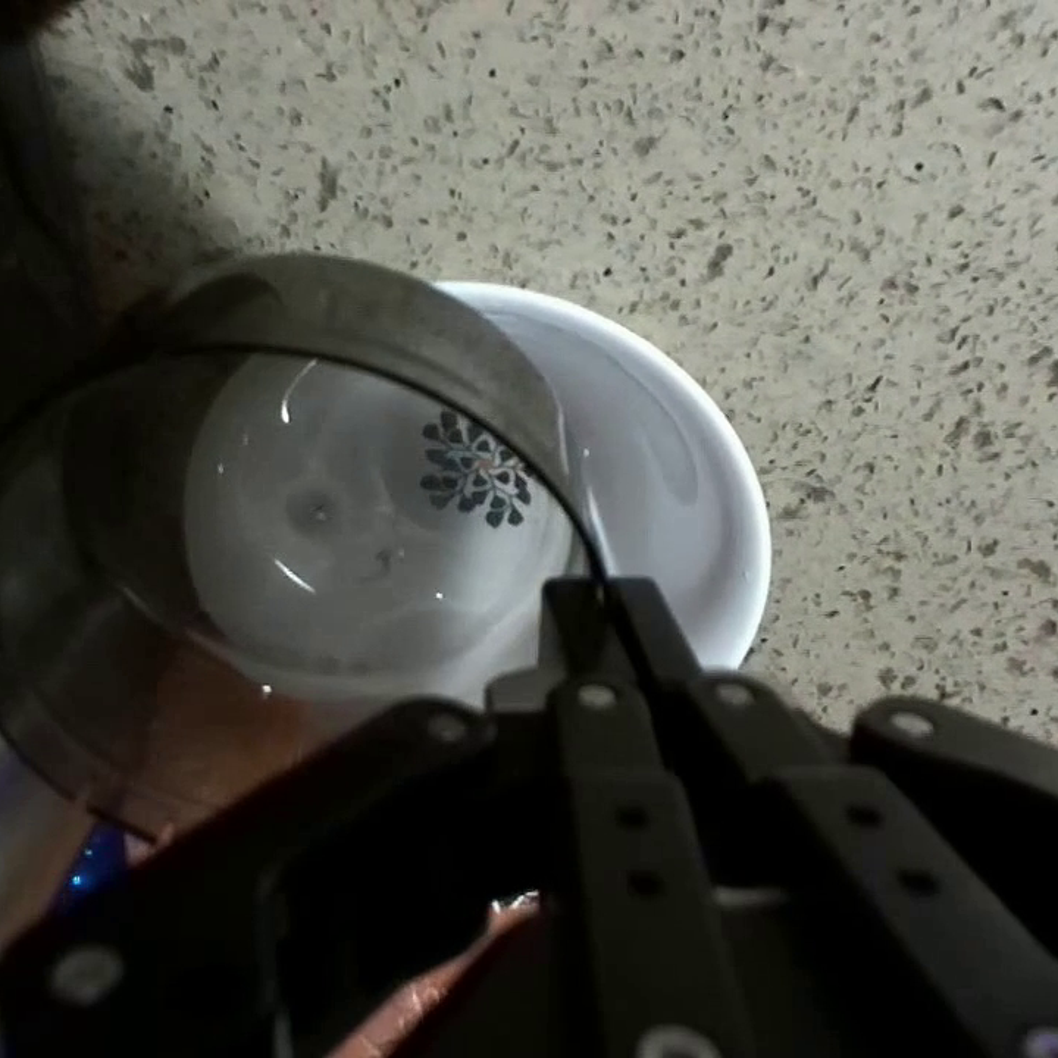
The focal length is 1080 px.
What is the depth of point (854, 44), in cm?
25.8
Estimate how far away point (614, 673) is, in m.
0.136
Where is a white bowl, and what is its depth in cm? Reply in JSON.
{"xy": [686, 485], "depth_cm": 27.7}
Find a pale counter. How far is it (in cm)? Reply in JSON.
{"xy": [997, 221], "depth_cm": 27.2}
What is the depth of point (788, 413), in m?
0.305
